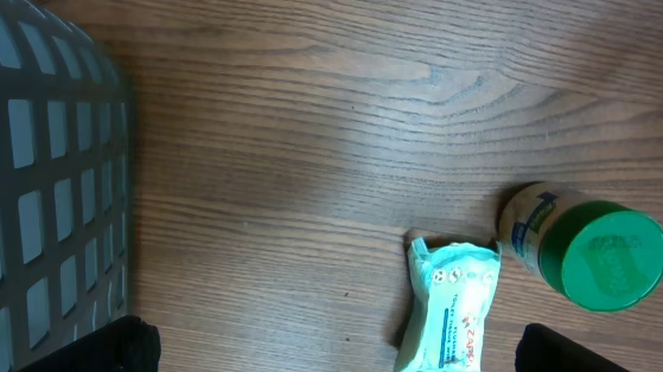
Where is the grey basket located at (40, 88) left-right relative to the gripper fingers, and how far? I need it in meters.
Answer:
left 0.110
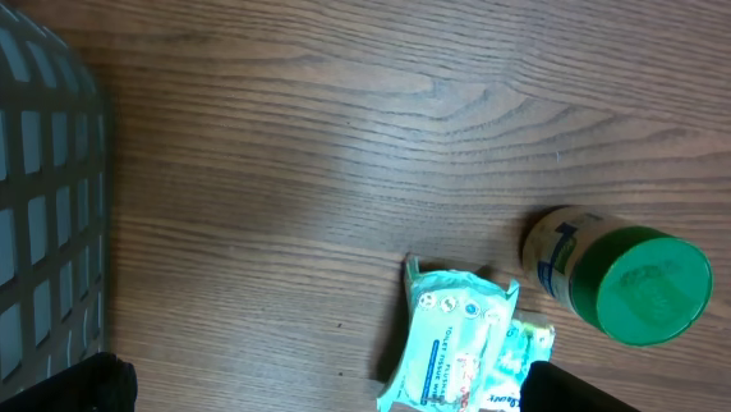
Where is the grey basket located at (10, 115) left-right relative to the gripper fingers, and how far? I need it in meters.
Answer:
left 0.105
